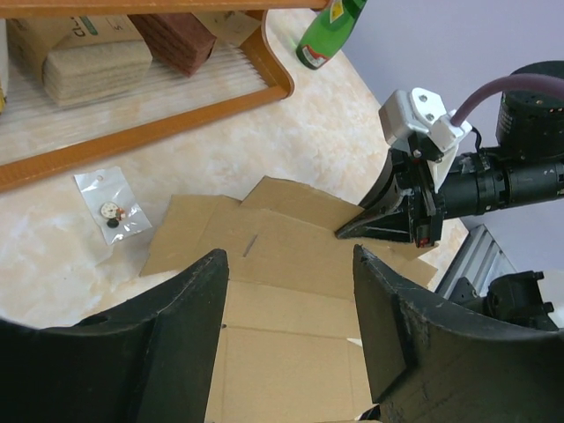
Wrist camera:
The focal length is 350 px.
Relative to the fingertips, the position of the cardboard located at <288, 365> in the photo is lower.
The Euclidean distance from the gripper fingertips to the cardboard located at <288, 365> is 276 millimeters.
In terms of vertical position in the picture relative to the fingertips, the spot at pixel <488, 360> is further down.
